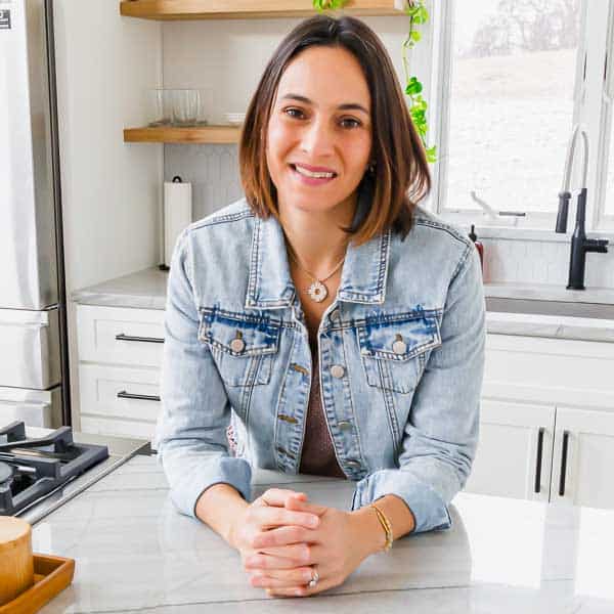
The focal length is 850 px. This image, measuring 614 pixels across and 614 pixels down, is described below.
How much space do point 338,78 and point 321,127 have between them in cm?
8

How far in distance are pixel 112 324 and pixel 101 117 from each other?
2.45 feet

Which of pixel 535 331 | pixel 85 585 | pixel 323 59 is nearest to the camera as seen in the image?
pixel 85 585

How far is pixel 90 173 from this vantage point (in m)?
2.99

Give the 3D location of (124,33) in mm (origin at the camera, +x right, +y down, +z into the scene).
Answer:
(-675, -1011, 3148)

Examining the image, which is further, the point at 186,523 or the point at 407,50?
the point at 407,50

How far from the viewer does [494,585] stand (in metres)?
1.02

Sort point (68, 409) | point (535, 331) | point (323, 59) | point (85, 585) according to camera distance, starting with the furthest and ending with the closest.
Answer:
point (68, 409) > point (535, 331) > point (323, 59) > point (85, 585)

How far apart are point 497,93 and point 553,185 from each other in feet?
1.33

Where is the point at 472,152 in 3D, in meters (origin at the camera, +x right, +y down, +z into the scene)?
(0.64, -0.59, 3.29)

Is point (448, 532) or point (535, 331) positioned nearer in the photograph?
point (448, 532)

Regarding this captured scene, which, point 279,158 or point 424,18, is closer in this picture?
point 279,158

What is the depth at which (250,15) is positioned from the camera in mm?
3180

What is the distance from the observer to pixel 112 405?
2.98 metres

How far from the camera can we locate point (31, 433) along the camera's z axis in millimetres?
1539

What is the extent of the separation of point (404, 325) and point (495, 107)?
2103mm

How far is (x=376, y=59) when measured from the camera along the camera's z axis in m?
1.33

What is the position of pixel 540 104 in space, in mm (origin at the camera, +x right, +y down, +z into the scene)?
(872, -753, 3178)

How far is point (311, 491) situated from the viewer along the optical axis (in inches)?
50.8

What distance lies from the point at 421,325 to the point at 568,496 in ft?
4.80

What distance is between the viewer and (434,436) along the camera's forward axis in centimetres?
135

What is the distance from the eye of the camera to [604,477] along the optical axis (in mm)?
2537

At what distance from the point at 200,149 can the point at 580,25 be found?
1.52 m
